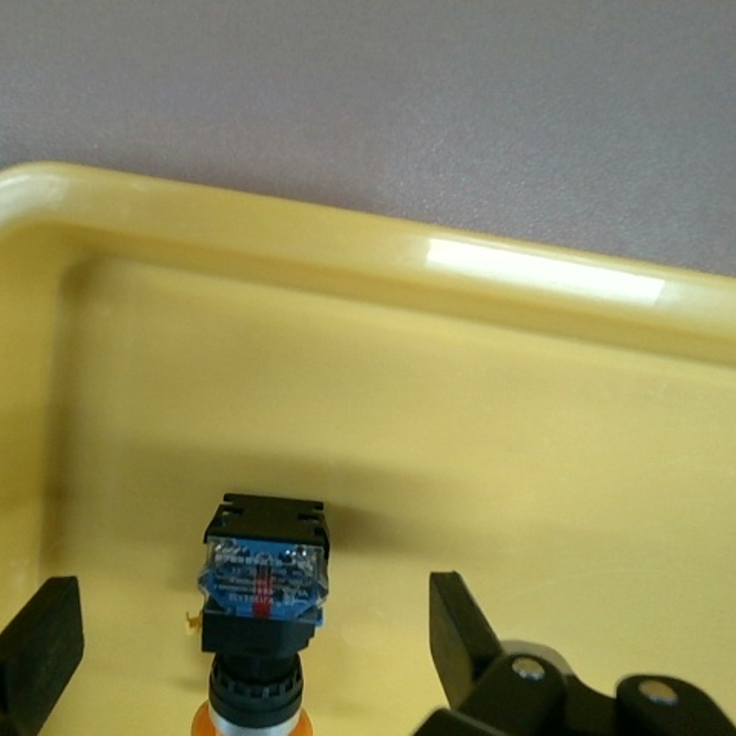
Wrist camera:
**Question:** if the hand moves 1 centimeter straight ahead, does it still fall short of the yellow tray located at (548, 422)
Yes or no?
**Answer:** yes

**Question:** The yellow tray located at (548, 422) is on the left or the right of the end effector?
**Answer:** My answer: right.

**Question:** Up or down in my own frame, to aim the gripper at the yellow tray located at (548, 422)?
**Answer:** Move the gripper up.

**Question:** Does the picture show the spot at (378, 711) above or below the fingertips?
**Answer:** The spot at (378, 711) appears below the fingertips in the picture.

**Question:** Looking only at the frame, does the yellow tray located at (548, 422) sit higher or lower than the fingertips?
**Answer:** In the frame, the yellow tray located at (548, 422) appears higher than the fingertips.

